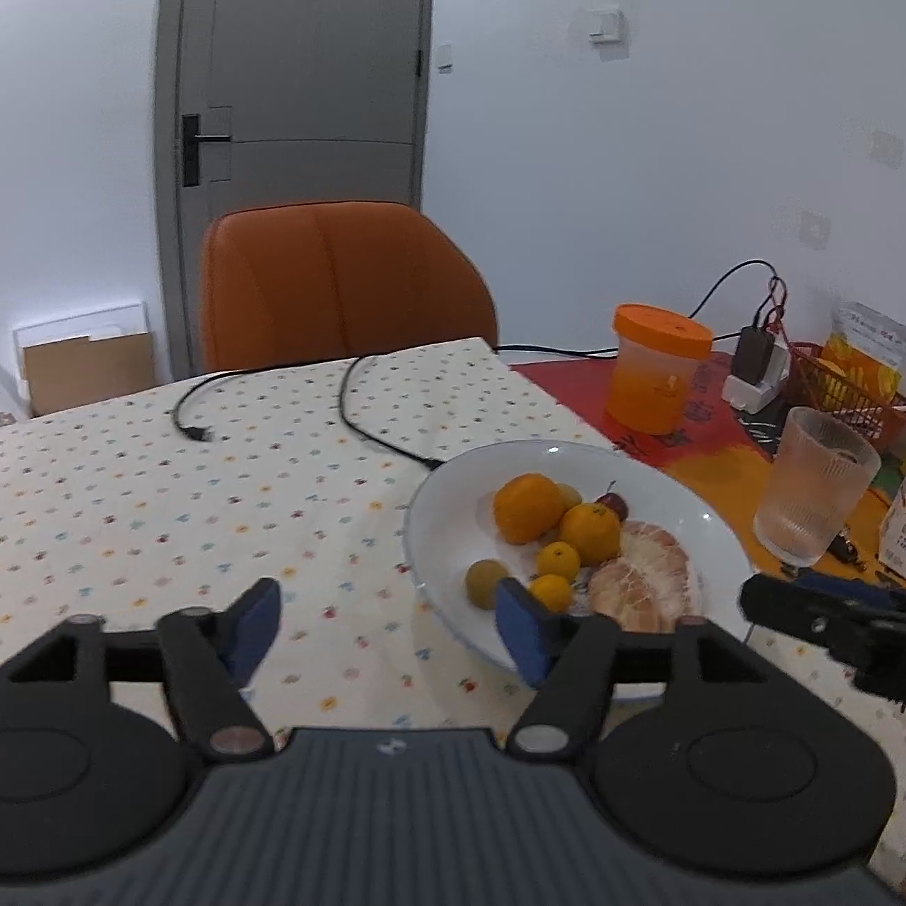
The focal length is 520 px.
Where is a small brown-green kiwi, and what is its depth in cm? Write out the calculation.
Position in the image: (483, 577)
Opposite edges: (473, 604), (494, 560)
Size in pixels = √((494 − 473)² + (604 − 560)²) = 49 px
True size ≈ 2.6 cm
Distance from the camera = focal length × true size ÷ size in pixels = 520 × 2.6 ÷ 49 = 27.6 cm
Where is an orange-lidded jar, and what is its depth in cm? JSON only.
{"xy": [661, 353], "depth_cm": 41.4}
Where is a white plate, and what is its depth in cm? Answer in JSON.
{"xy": [448, 527], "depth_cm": 29.6}
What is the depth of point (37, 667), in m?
0.07
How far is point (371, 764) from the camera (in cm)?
5.5
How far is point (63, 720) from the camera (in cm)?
5.5
